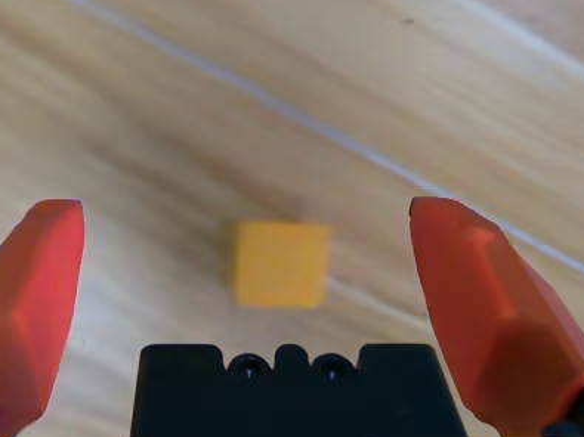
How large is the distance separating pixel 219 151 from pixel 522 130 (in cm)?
16.6

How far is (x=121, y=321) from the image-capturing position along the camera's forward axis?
0.945ft

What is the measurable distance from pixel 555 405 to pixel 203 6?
24.5 centimetres

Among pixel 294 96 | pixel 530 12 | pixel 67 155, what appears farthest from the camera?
pixel 530 12

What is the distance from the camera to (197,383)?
0.251 feet

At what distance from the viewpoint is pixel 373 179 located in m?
0.311

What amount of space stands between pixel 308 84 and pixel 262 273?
104mm

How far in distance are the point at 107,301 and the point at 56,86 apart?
11.1 cm

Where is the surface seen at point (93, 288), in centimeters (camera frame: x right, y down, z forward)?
(-9.9, 3.5, 28.4)

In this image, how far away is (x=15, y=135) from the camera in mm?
269

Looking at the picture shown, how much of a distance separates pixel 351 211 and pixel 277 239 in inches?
2.50

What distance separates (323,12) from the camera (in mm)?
298

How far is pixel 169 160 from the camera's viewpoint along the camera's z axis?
28.7 cm

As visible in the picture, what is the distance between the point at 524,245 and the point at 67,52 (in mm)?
263

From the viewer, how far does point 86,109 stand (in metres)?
0.276

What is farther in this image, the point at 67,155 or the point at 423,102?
the point at 423,102

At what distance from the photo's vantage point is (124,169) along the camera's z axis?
28.2cm

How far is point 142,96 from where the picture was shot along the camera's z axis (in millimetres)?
281

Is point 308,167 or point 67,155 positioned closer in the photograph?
point 67,155

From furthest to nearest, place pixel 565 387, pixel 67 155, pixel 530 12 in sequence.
pixel 530 12 → pixel 67 155 → pixel 565 387

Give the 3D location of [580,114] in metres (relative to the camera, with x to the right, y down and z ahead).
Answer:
(0.157, -0.058, 0.334)

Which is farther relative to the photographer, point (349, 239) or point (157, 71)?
point (349, 239)

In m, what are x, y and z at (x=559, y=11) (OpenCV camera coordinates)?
(0.145, -0.114, 0.326)
